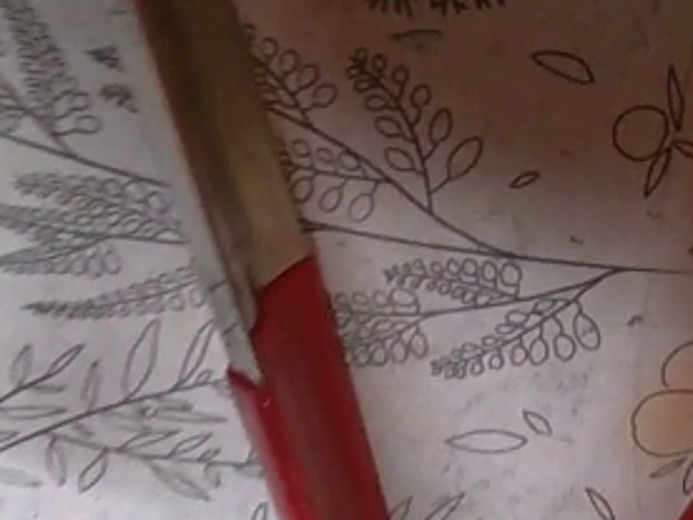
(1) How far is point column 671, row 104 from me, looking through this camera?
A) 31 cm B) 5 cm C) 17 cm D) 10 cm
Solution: D) 10 cm
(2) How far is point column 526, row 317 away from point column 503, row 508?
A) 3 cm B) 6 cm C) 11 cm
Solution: A) 3 cm
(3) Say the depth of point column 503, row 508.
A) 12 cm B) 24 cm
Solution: A) 12 cm
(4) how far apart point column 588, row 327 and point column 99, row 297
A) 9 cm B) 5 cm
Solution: B) 5 cm
